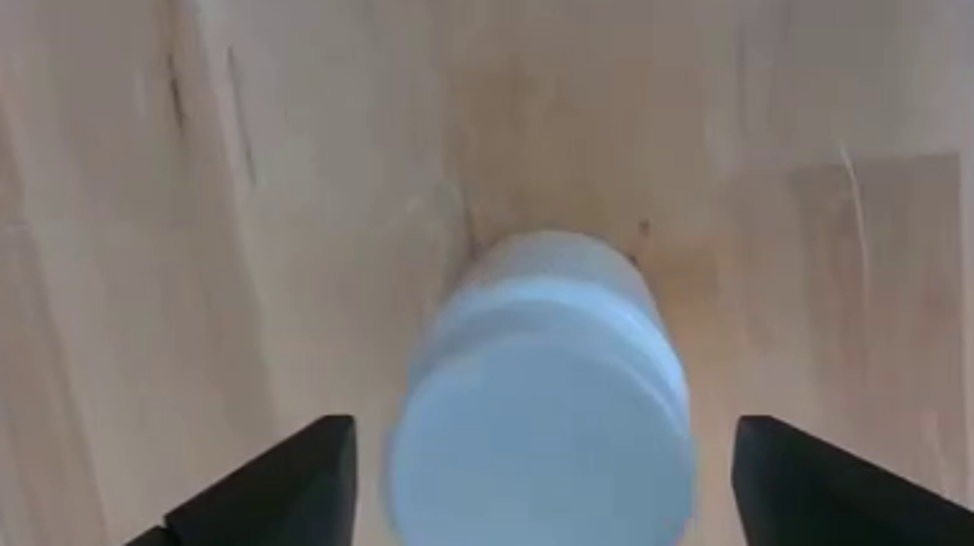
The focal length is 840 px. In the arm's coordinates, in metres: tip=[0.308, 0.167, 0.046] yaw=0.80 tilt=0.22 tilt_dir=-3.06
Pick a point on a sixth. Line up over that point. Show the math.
Sixth: pixel (536, 426)
Spot straight below the gripper: (565, 462)
Gap right in the image ≈ -0.002 m
Gap up in the image ≈ 0.011 m
Image right, in the arm's axes = (cos(yaw), sin(yaw)) = (cos(0.80), sin(0.80)) = (0.697, 0.717)
Image up, in the arm's axes = (-sin(yaw), cos(yaw)) = (-0.717, 0.697)
Move = gap right * image right + gap up * image up = -0.002 * (0.697, 0.717) + 0.011 * (-0.717, 0.697) = (-0.009, 0.006) m
New position = tip + move = (0.308, 0.167) + (-0.009, 0.006) = (0.299, 0.173) m
Length of the move = sqrt((-0.009)^2 + 0.006^2) = 0.011 m
Lined up before the move (within 0.02 m)? 0.011 < 0.02, so yes
